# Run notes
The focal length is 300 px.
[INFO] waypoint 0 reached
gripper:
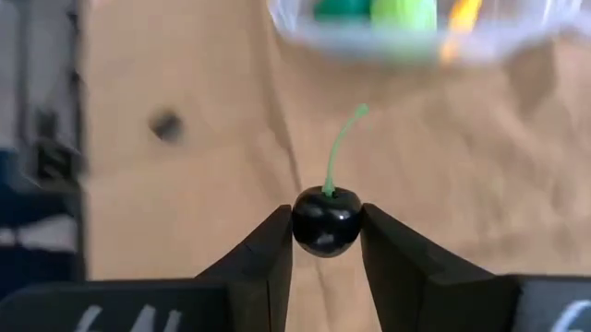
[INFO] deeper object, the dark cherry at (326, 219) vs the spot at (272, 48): The spot at (272, 48)
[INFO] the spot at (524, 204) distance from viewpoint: 19.8 centimeters
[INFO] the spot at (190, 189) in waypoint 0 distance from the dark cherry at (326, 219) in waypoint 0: 20.7 centimeters
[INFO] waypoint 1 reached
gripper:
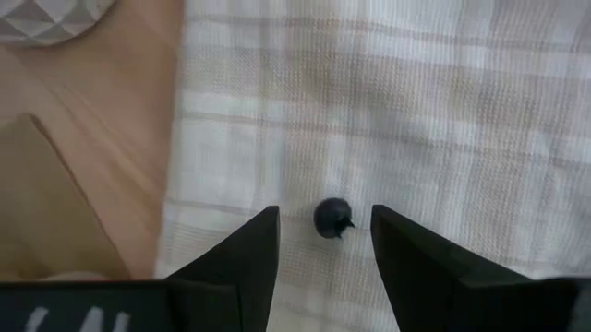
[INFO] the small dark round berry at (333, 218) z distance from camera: 11.3 centimeters
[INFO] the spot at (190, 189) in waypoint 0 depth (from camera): 27.2 centimeters
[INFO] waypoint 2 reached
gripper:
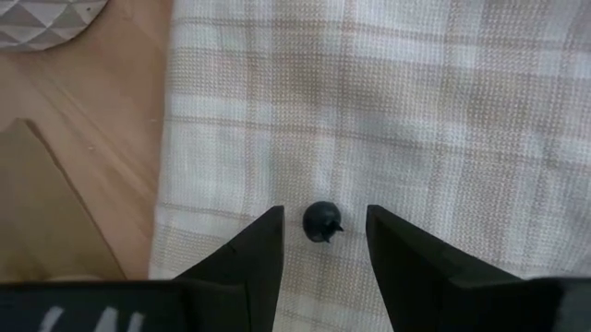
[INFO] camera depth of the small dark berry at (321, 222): 11.2 centimeters
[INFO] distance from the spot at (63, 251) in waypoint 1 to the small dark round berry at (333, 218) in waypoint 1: 16.1 centimeters
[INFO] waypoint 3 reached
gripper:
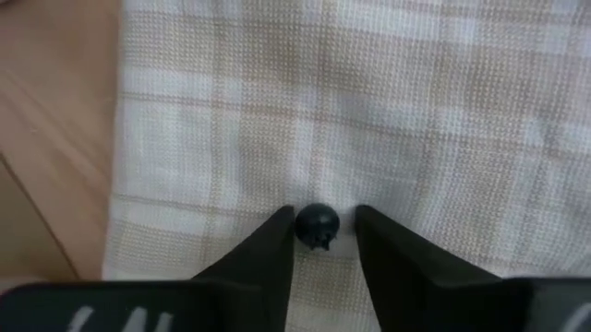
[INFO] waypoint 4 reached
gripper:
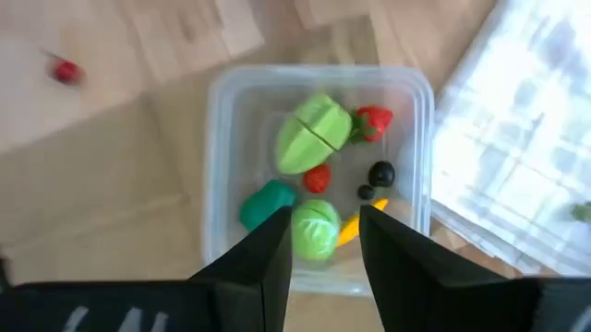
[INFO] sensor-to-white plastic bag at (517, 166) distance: 25.8 centimeters
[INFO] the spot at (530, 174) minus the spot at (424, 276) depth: 19.7 centimeters
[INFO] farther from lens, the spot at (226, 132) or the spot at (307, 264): The spot at (307, 264)
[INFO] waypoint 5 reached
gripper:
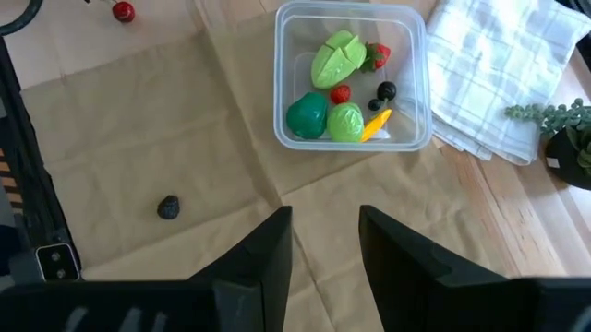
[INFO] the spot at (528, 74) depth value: 40.4 centimeters
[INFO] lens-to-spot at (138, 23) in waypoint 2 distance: 14.9 centimeters
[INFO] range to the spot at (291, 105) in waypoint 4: 29.3 centimeters
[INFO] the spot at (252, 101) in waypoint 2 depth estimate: 12.1 centimeters
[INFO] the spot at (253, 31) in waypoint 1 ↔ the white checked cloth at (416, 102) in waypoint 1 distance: 7.0 centimeters
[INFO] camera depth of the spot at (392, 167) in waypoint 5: 38.3 centimeters
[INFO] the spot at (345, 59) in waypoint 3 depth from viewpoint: 9.8 centimeters
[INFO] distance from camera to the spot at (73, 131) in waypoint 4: 31.9 centimeters
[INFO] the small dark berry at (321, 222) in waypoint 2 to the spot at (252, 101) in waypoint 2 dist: 5.5 centimeters
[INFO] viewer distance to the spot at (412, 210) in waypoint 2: 11.5 centimeters
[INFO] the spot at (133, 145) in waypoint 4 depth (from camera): 31.2 centimeters
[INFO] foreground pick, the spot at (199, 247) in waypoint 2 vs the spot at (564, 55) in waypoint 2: The spot at (564, 55) in waypoint 2
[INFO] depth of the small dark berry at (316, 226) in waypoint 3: 9.9 centimeters
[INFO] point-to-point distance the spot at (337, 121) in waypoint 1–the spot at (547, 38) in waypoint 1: 7.9 centimeters
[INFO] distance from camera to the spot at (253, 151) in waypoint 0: 26.0 centimeters
